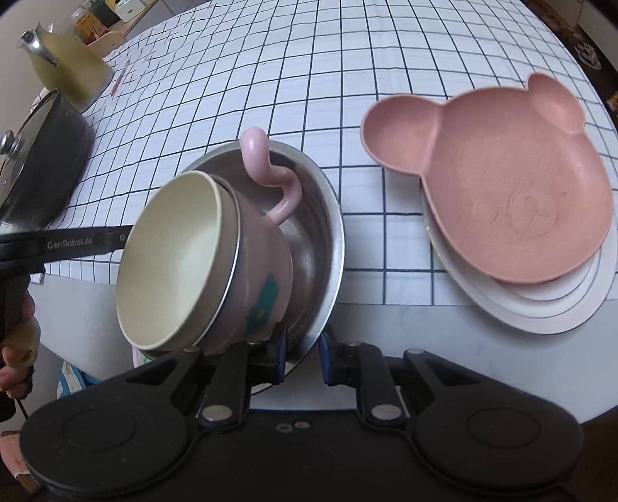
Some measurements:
Prompt: Verify: the spot at <514, 238> has smaller depth from the camera than the spot at <74, 134>.
Response: Yep

Prompt: the depth at the spot at <242, 392> (centimetres)?
Response: 6.6 centimeters

Prompt: Estimate, in the real 3D scene, the distance from the spot at <162, 264> to the spot at <242, 392>. Report lengths in centimetres.
Response: 13.3 centimeters

Prompt: Quick check: how far is the spot at <185, 359> from the spot at <514, 238> (centimetres)?
Response: 22.9 centimeters

Prompt: How far is the spot at <162, 264> from me, looking through this camera (centimetres)?
Response: 17.1 centimeters

